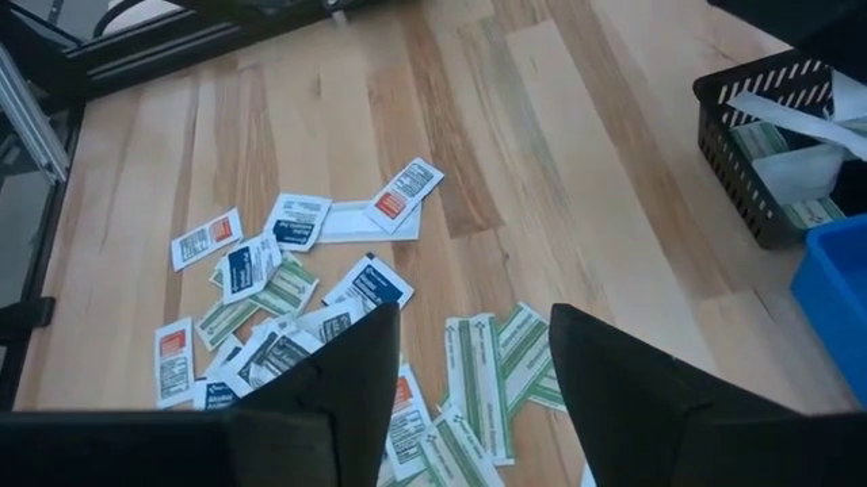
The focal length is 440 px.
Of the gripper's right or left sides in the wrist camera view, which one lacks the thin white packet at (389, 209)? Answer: Right
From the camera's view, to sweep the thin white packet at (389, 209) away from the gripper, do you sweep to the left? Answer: Yes
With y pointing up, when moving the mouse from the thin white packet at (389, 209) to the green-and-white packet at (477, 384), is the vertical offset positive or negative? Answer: Negative
